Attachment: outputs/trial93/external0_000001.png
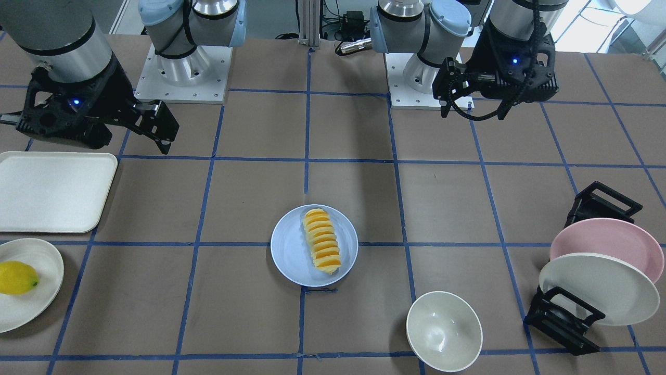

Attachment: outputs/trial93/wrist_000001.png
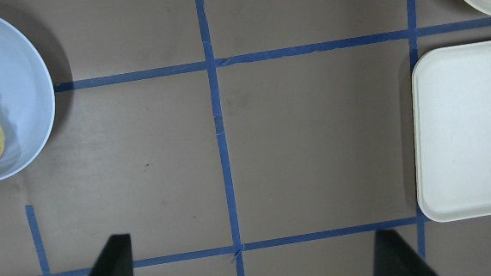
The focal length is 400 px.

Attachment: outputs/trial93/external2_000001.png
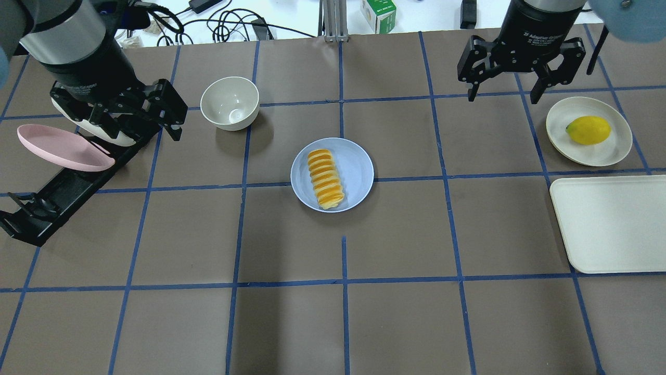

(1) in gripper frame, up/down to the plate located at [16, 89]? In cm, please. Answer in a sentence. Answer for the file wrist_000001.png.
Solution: The TCP, moving up or down in the tool frame to center on the plate located at [16, 89], needs to go 3.3 cm up.
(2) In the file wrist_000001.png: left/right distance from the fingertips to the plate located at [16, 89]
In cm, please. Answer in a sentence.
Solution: Seen from the wrist camera, the plate located at [16, 89] is offset from the fingertips by 24.8 cm left.
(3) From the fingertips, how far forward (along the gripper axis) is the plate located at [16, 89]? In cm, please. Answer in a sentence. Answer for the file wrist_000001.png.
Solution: In the gripper's forward direction, the gap from the tips to the plate located at [16, 89] measures 30.5 cm.
